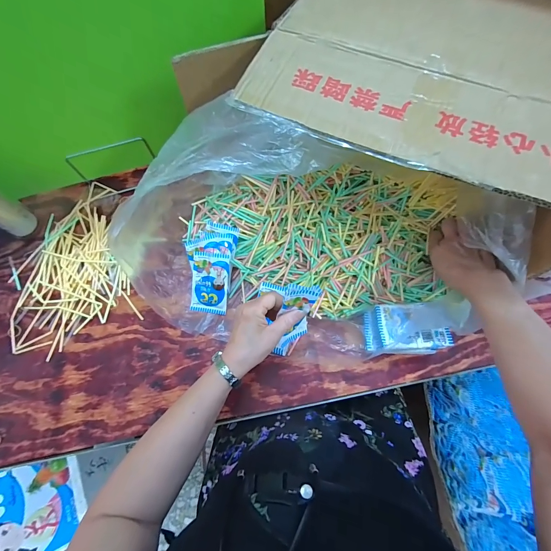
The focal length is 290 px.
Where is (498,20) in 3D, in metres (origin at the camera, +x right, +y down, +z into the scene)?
(0.267, -0.306, 0.354)

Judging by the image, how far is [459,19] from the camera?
350mm

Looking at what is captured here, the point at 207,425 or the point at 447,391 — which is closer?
the point at 207,425

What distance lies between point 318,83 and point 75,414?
0.596 meters

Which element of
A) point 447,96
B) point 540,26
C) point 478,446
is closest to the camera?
point 447,96

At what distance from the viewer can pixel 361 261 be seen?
1.581ft

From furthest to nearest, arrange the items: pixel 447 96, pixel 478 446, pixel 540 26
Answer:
1. pixel 478 446
2. pixel 540 26
3. pixel 447 96

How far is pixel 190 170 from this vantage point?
312mm

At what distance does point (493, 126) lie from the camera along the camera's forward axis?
305mm

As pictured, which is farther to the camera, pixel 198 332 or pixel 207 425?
pixel 198 332

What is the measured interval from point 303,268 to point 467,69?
32.8 cm

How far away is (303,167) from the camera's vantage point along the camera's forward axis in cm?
32.0

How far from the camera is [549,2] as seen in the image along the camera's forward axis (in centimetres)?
37.6

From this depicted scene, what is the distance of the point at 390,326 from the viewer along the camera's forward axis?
0.458 metres

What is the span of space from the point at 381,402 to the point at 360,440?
11.1cm

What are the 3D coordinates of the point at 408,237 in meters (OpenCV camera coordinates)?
(0.228, -0.065, 0.504)

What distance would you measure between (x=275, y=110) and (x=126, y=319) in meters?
0.427

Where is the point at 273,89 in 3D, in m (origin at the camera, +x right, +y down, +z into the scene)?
(-0.002, -0.200, 0.318)

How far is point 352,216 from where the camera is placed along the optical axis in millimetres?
507

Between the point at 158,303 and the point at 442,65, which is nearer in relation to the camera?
the point at 442,65

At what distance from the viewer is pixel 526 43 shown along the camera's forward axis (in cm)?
34.0

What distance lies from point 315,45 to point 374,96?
9.7 centimetres

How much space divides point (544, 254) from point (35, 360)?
76.7cm
